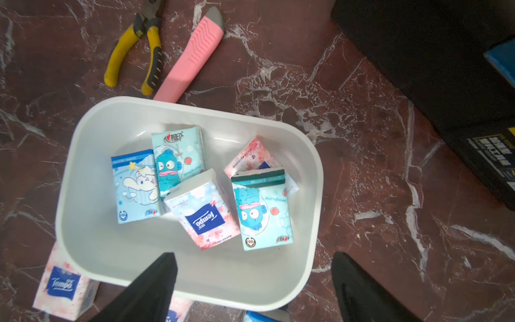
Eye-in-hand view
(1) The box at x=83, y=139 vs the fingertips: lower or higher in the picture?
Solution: Higher
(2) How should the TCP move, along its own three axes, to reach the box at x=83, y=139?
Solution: 17.0 centimetres left, 2.4 centimetres up, 10.4 centimetres forward
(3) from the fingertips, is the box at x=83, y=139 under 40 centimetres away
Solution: Yes
